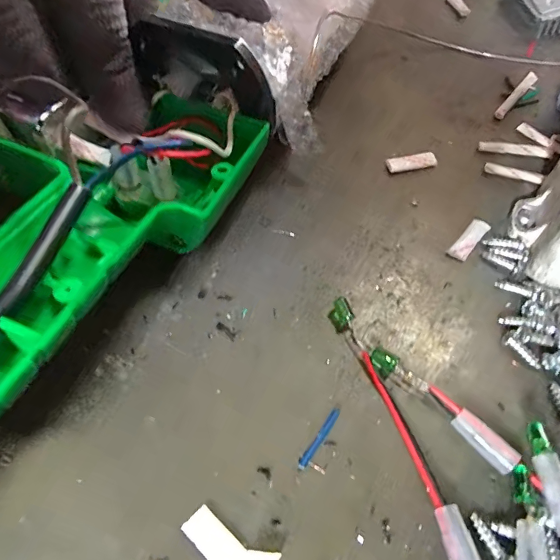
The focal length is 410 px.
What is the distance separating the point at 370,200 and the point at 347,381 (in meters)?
0.078

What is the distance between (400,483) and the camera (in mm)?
109

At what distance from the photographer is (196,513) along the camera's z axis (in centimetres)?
10.3

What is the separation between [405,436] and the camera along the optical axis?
11.4cm

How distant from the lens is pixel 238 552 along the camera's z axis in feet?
0.325

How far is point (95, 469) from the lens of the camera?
108 millimetres

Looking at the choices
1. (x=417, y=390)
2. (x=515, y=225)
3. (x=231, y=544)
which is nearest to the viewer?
(x=231, y=544)

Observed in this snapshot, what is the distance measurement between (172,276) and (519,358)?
11.8 centimetres

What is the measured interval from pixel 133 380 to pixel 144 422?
1.4cm

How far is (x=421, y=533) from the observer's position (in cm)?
10.2

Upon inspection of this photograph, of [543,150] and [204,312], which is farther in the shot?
[543,150]

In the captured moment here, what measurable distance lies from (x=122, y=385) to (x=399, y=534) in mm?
88

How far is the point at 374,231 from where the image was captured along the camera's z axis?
15.8 cm

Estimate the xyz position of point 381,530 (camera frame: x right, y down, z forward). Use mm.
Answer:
(27, 65, 103)

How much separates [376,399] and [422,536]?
0.120 feet

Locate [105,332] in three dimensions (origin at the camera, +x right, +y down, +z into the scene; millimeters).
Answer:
(-55, 17, 132)

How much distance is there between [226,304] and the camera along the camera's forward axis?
13.7 centimetres

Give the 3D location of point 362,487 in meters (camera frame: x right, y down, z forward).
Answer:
(0.023, 0.057, 0.109)

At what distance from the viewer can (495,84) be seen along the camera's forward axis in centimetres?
20.8

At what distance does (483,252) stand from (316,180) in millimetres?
70

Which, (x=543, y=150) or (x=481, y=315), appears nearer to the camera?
(x=481, y=315)

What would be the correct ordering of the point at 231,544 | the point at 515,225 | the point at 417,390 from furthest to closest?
the point at 515,225 > the point at 417,390 > the point at 231,544

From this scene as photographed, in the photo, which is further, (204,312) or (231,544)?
(204,312)
